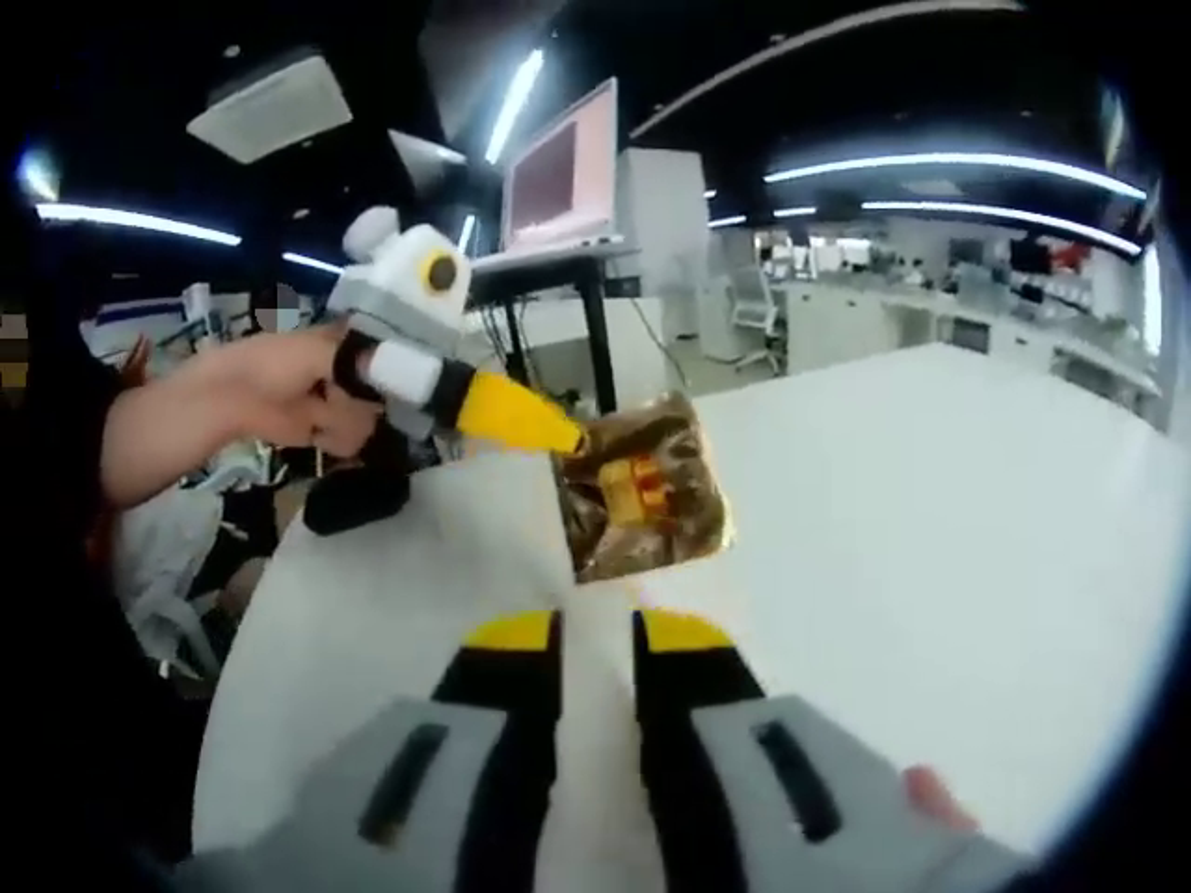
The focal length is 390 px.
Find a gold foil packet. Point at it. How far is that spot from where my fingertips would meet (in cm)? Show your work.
Where the fingertips would meet: at (626, 602), depth ≈ 12.8 cm
Gold foil packet: at (642, 503), depth ≈ 14.8 cm
Forward = object depth − fingertip depth = 14.8 − 12.8 = 2.0 cm
Right of the fingertips ≈ 0.8 cm
Down from the fingertips ≈ -3.2 cm
Straight-line distance = √(forward² + right² + down²) = √(2.0² + 0.8² + (-3.2)²) = 3.9 cm
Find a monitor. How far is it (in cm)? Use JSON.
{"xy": [561, 181], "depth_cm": 48.6}
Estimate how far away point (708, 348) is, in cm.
377.7
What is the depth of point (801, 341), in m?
2.527
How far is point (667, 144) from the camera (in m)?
3.763
